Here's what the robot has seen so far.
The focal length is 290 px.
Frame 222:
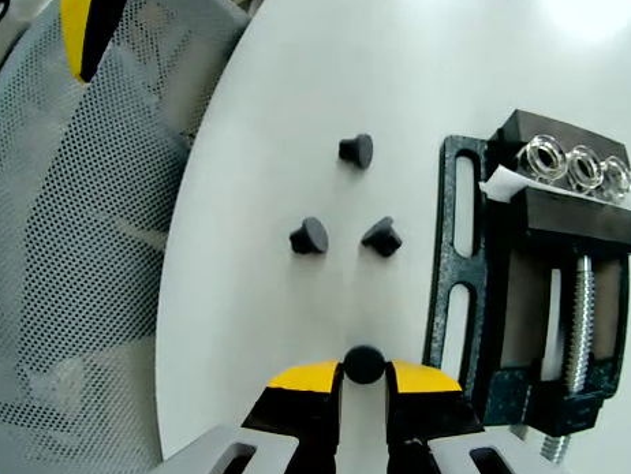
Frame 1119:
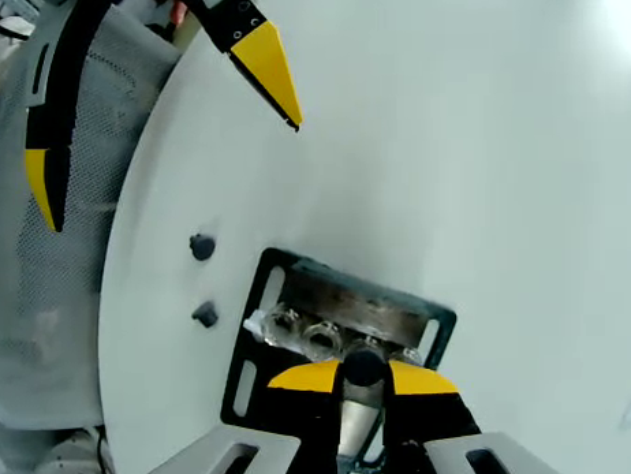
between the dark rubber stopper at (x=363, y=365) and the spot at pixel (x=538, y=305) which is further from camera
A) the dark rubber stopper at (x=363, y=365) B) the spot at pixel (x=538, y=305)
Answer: B)
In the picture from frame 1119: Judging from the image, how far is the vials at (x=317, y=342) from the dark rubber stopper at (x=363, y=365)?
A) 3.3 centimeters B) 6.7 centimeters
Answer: A)
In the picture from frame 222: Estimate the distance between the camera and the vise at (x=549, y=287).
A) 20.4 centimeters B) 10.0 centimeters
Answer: B)
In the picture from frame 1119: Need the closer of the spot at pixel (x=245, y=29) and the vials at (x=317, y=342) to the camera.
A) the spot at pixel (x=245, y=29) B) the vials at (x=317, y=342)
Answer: A)
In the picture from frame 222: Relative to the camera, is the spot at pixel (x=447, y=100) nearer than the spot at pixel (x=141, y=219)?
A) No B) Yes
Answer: B)
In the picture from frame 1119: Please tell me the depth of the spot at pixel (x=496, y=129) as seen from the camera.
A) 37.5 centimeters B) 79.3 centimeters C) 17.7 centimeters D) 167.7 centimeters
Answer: C)
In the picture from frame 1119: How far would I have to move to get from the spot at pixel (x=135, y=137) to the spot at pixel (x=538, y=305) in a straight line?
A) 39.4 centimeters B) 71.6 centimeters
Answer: A)
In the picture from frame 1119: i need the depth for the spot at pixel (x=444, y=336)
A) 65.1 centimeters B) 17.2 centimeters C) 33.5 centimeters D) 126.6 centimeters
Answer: B)
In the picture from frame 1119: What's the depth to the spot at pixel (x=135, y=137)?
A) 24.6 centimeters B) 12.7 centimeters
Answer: A)
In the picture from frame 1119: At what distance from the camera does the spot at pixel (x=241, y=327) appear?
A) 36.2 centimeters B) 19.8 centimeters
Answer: B)
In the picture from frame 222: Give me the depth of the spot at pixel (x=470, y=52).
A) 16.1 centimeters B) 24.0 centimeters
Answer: A)
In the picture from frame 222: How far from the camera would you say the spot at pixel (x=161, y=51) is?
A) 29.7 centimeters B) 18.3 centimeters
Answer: B)
